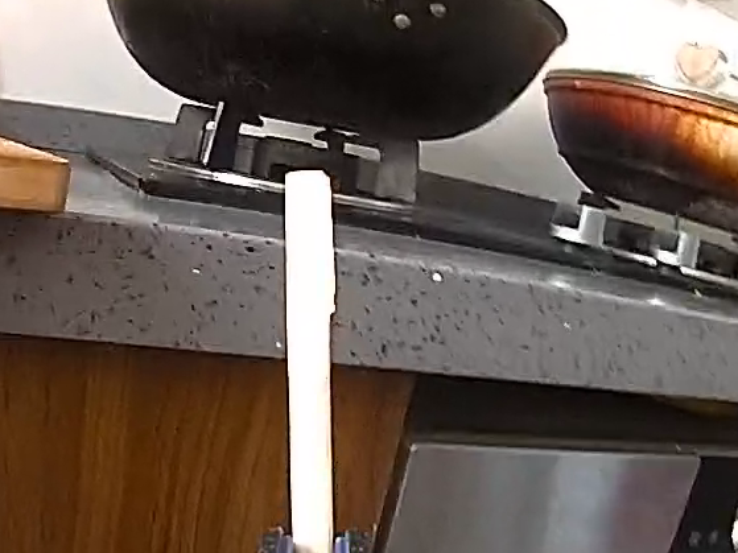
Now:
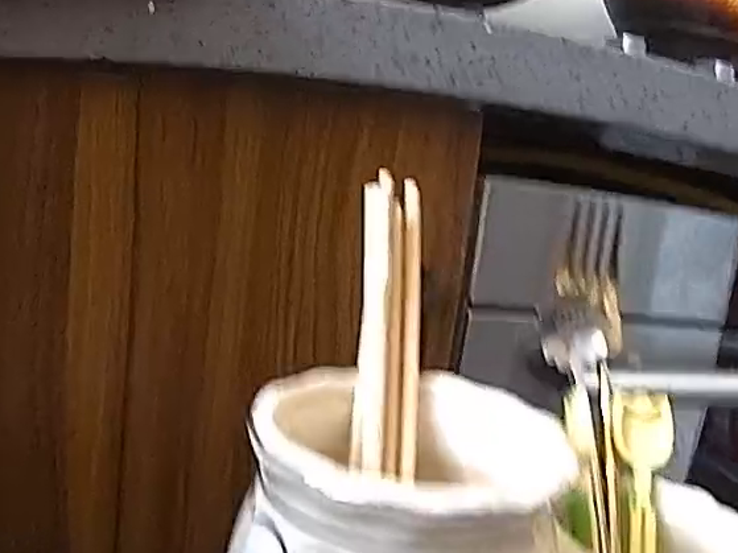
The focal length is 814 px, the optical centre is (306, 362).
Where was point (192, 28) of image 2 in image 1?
[40, 285]
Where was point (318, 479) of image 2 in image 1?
out of view
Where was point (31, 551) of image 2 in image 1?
out of view
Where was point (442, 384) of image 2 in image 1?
out of view
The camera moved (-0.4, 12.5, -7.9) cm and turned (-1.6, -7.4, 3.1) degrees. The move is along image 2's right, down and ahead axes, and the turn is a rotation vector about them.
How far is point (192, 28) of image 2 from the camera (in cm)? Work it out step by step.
In image 1: (40, 285)
Lens distortion: too large to triangulate
Depth: about 35.2 cm
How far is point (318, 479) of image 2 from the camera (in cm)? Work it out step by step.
In image 1: out of view, so can't triangulate
Depth: about 17.9 cm
